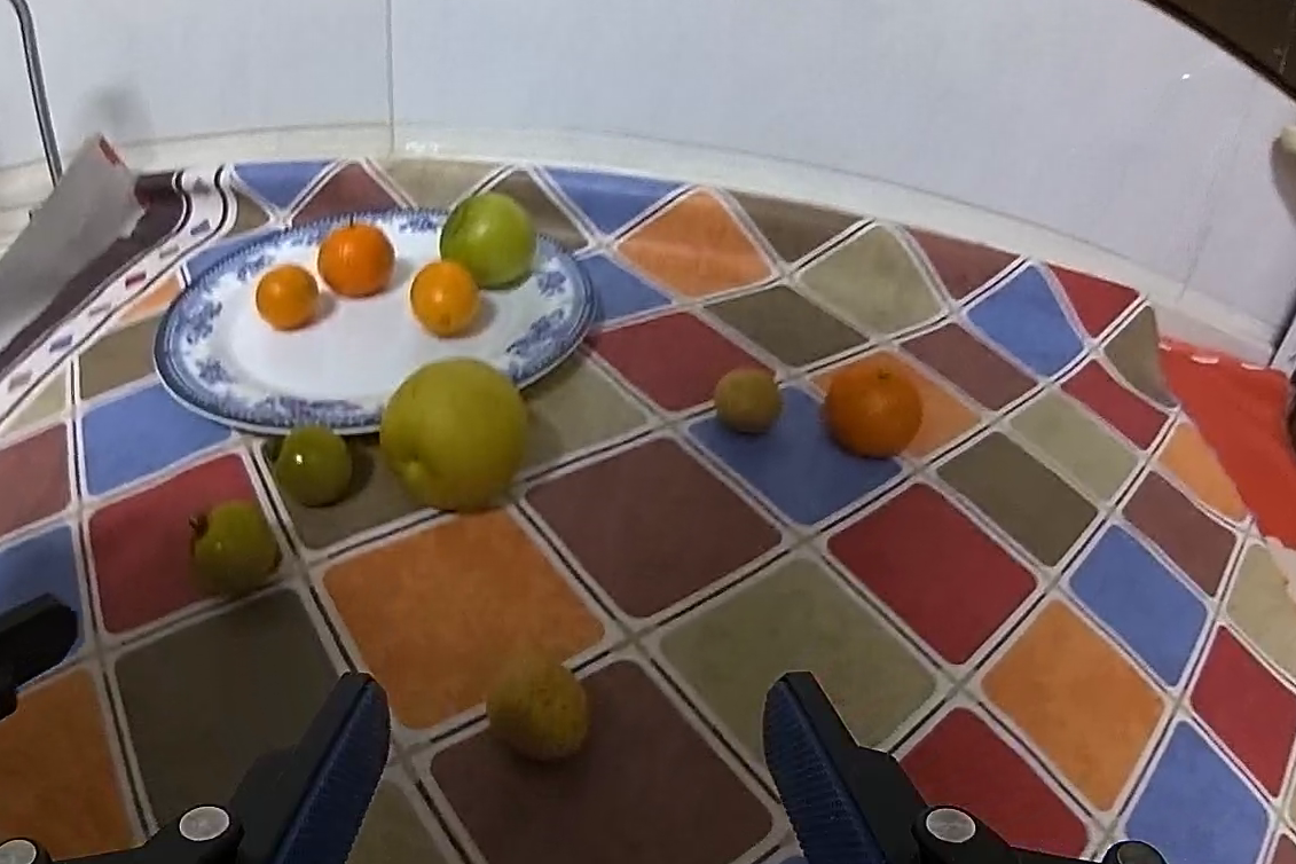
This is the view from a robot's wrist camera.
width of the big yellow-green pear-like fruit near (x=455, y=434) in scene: 4.9 cm
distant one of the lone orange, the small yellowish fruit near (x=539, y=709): the lone orange
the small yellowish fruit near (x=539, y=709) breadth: 2.7 cm
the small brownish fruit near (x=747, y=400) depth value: 27.4 cm
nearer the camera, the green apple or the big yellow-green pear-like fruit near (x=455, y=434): the big yellow-green pear-like fruit
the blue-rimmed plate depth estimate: 27.8 cm
